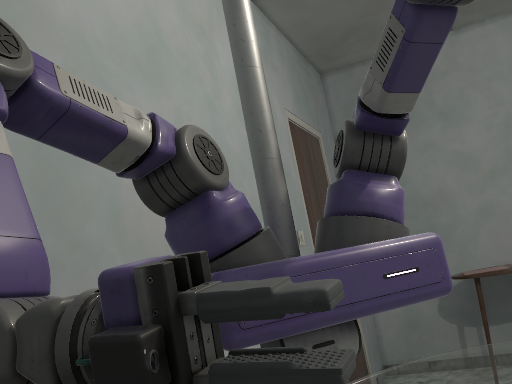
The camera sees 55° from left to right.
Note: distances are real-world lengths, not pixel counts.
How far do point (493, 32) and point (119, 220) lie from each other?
3.712 metres

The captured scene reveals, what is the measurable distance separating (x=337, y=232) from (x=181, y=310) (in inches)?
21.17

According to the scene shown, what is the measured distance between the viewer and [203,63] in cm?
214.7

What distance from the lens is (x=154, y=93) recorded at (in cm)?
170.4

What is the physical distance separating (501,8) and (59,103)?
4.149m

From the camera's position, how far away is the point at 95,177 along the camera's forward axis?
131.9 cm

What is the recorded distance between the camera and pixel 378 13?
11.533ft

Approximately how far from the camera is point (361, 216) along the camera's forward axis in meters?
0.767

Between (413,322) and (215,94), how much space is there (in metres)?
2.806

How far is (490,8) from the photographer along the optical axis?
3781mm

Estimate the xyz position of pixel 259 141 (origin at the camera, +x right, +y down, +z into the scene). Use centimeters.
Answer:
(0.6, -8.8, 84.6)

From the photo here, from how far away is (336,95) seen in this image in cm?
441.3

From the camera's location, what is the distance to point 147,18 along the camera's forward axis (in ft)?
5.844

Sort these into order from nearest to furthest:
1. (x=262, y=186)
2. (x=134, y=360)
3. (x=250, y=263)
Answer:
(x=134, y=360), (x=250, y=263), (x=262, y=186)

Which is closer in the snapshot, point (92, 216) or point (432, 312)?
point (92, 216)

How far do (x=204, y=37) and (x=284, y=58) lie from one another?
4.347 ft

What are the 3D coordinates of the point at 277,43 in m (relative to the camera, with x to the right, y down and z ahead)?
(0.149, -1.027, 3.371)

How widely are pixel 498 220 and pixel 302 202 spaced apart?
1.807m

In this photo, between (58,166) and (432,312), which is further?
(432,312)

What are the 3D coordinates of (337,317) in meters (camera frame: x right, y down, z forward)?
(0.109, 0.168, 0.654)

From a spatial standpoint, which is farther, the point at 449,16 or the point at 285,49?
the point at 285,49

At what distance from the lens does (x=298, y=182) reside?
3.063m

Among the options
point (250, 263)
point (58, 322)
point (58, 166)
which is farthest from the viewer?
point (58, 166)
